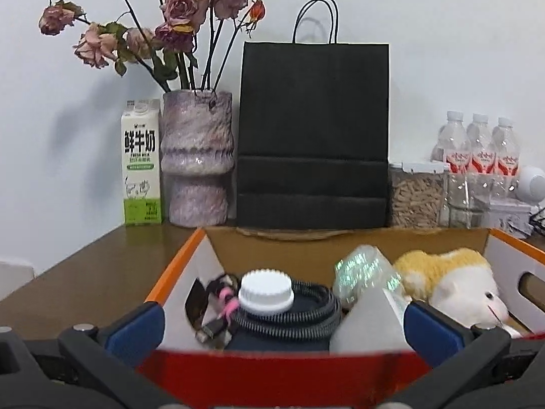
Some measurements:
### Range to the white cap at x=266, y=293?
26.5 cm

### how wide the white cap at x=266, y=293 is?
4.0 cm

